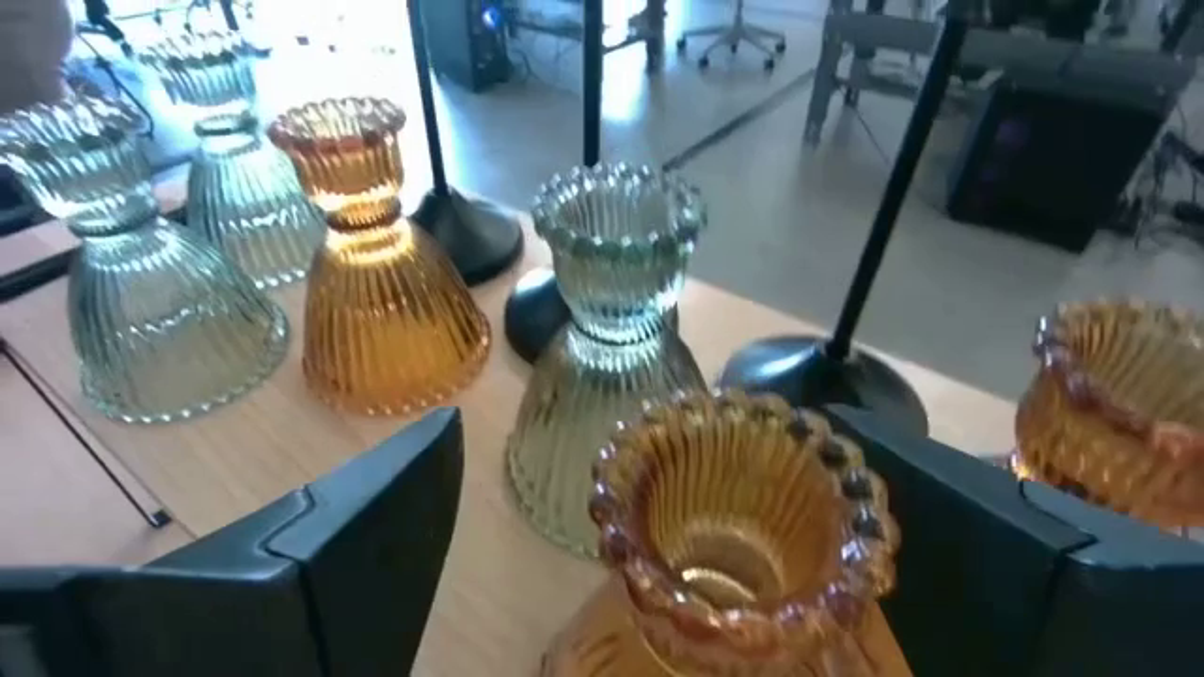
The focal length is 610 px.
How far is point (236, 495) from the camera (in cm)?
18.3
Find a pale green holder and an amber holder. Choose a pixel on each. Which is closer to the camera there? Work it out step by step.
Pale green holder: pixel (612, 283), depth: about 13.3 cm
Amber holder: pixel (742, 518), depth: about 9.6 cm
Compare the depths: 9.6 < 13.3
Closer: amber holder
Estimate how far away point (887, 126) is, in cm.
290.0
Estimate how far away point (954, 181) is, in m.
2.248
